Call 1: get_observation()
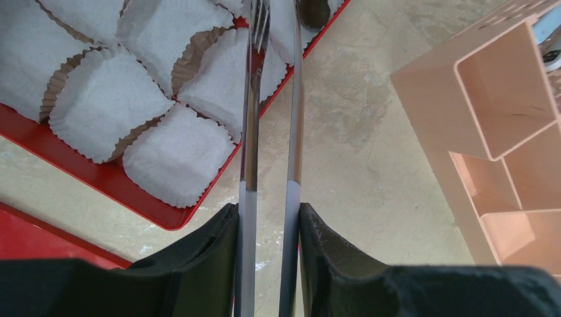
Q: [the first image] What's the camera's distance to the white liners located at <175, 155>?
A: That's 26 cm.
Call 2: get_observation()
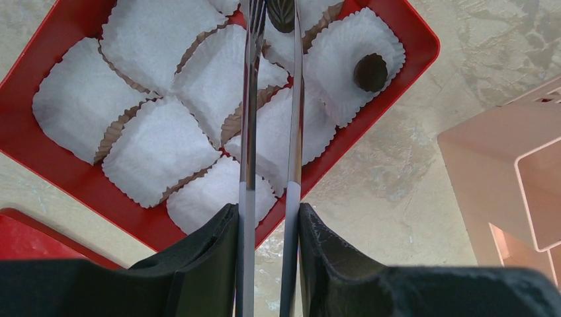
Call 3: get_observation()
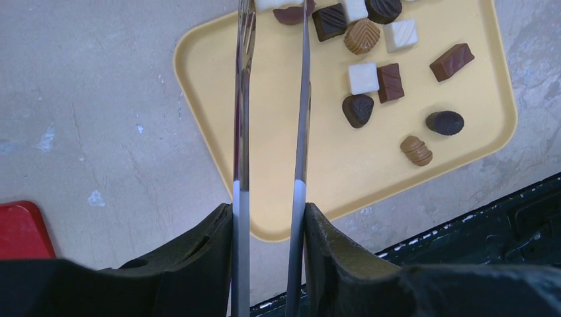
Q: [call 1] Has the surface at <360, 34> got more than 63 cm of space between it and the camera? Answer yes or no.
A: No.
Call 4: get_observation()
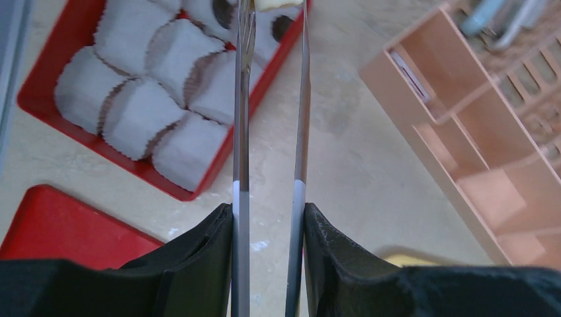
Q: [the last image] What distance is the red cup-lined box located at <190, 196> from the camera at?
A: I'd say 30 cm.
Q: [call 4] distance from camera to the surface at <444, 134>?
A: It's about 31 cm away.
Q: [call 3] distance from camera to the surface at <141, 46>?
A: That's 26 cm.
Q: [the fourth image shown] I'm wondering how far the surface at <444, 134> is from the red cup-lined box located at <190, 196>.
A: About 29 cm, straight-line.
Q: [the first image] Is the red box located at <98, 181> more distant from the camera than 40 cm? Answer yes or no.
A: No.
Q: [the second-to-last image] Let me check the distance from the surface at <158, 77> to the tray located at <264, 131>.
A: roughly 11 cm
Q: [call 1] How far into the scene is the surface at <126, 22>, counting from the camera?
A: About 22 cm.
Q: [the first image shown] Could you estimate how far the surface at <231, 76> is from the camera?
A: Maybe 25 cm.
